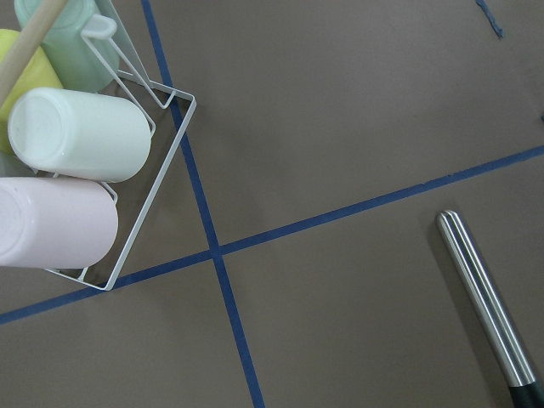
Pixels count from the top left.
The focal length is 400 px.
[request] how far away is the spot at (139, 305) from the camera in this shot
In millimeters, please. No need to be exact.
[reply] Roughly 390 millimetres
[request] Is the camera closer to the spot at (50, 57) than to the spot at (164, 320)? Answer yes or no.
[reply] Yes
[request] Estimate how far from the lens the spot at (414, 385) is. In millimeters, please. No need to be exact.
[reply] Roughly 374 millimetres
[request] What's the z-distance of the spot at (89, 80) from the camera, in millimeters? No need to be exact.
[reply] Roughly 340 millimetres
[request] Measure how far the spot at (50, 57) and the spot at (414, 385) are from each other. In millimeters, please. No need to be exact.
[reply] Roughly 426 millimetres
